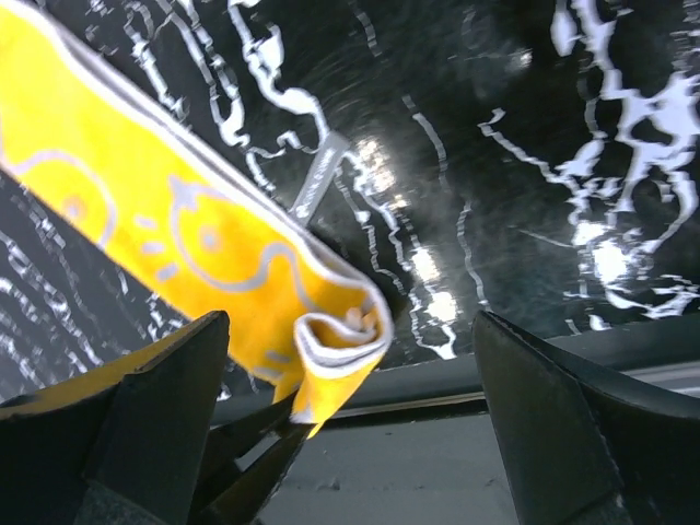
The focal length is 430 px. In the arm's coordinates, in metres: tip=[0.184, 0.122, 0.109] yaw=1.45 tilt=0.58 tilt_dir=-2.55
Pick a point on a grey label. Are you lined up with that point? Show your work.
Grey label: pixel (319, 177)
Spot straight below the gripper: (423, 229)
Error right in the image ≈ -0.060 m
Error up in the image ≈ 0.024 m
Image right, in the arm's axes = (cos(yaw), sin(yaw)) = (cos(1.45), sin(1.45)) = (0.121, 0.993)
Image up, in the arm's axes = (-sin(yaw), cos(yaw)) = (-0.993, 0.121)
Move = error right × image right + error up × image up = -0.060 × (0.121, 0.993) + 0.024 × (-0.993, 0.121) = (-0.031, -0.057) m
Target = tip + move = (0.184, 0.122) + (-0.031, -0.057) = (0.153, 0.065) m
Length of the move = √((-0.031)² + (-0.057)²) = 0.065 m
Lined up (within 0.02 m)? 0.065 ≥ 0.02, so no
